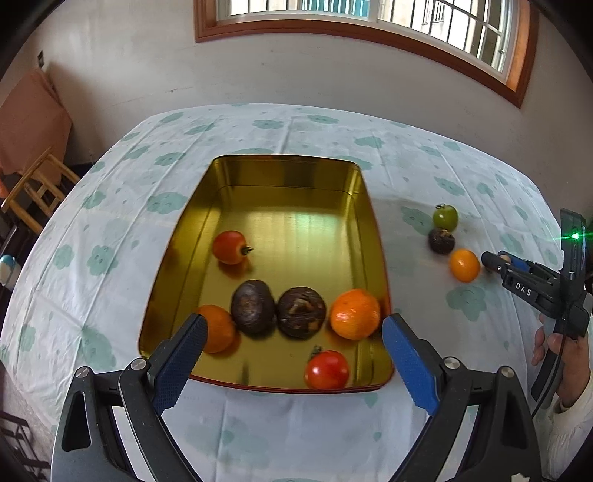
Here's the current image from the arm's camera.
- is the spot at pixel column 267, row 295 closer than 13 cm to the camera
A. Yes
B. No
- B
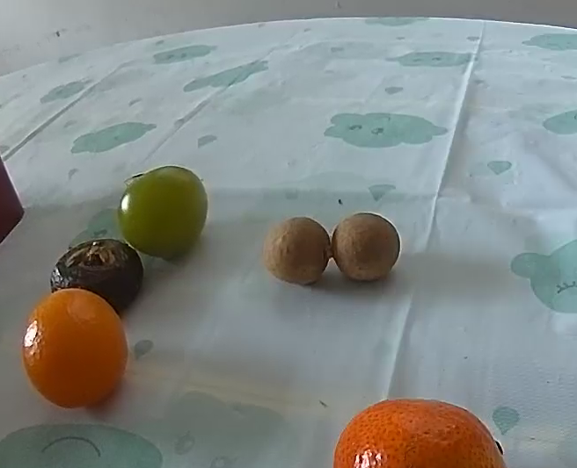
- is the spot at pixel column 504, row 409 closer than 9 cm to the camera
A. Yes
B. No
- B
